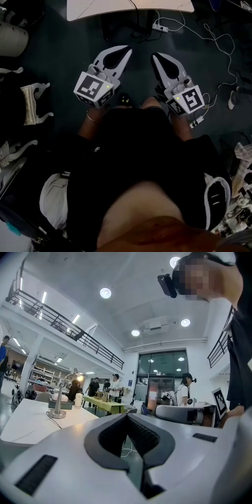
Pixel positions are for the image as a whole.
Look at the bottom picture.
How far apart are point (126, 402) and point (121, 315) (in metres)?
5.74

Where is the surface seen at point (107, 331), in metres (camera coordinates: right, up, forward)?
(-1.269, 3.087, 4.467)

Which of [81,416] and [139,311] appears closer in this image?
[81,416]

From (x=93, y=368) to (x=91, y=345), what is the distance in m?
1.54

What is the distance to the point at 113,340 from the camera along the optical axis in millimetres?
5188

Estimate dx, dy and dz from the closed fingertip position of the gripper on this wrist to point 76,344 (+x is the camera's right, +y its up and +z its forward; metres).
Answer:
(-2.116, 1.497, 2.585)

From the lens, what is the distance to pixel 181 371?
4.01 meters

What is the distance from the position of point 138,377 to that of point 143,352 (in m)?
2.00

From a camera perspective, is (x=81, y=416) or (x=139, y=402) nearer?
(x=81, y=416)

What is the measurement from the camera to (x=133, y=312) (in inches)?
146.15

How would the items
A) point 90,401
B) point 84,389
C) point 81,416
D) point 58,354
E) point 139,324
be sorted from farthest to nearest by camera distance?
point 84,389
point 139,324
point 58,354
point 90,401
point 81,416

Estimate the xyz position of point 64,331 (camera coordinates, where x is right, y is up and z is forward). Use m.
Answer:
(-2.819, 2.109, 2.515)

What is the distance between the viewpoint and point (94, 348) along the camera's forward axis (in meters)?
3.96

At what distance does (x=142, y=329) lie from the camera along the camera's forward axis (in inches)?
187.21

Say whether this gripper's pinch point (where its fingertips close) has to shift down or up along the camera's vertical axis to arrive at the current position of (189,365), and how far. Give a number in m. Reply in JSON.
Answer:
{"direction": "up", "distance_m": 0.801}

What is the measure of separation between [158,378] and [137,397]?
1.94 meters

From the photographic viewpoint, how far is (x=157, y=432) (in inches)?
3.07

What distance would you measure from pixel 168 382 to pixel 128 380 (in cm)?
270.7

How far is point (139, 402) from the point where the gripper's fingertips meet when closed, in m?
4.61

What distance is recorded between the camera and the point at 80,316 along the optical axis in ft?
12.35

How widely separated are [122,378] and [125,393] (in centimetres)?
121.0

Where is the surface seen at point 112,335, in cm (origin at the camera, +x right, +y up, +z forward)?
(-94.1, 307.6, 492.3)

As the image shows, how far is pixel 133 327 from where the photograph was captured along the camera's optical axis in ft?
15.61

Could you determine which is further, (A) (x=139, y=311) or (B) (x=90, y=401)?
(A) (x=139, y=311)

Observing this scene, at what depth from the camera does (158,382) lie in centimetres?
458.6

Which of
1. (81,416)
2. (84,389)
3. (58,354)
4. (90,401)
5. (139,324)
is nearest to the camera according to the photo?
(81,416)

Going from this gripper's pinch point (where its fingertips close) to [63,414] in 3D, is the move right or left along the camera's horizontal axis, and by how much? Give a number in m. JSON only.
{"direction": "left", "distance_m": 0.509}
